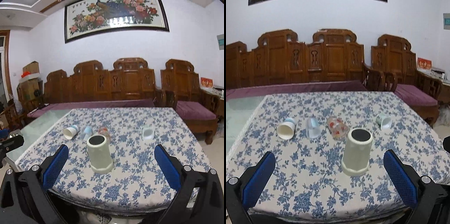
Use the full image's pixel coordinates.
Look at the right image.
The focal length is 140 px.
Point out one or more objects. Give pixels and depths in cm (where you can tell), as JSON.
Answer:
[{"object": "table", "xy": [374, 105], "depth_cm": 82.0}, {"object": "red-flowered glass", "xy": [338, 128]}, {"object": "cream cup", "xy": [357, 151], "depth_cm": 33.7}]

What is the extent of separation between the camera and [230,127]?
1.801 ft

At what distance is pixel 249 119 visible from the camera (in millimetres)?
618

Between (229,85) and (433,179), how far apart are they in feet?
7.280

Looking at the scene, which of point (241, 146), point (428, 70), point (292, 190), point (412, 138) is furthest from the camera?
point (428, 70)

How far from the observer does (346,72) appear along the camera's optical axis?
1575 millimetres

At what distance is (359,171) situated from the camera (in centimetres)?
37.3

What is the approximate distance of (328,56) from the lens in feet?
4.922

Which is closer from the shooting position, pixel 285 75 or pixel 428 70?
pixel 285 75

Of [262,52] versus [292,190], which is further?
[262,52]

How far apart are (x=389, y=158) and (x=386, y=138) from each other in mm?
479

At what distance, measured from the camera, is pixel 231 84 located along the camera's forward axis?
140.4 cm

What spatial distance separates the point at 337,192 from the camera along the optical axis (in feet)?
1.092

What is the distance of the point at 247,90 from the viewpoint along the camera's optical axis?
1.324 metres

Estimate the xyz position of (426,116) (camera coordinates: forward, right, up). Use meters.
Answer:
(1.263, 0.979, -0.040)

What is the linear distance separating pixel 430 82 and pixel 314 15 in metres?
1.623

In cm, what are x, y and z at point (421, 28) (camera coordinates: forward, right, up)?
(143.9, 127.6, 124.1)

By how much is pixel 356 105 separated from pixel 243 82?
1.525 metres
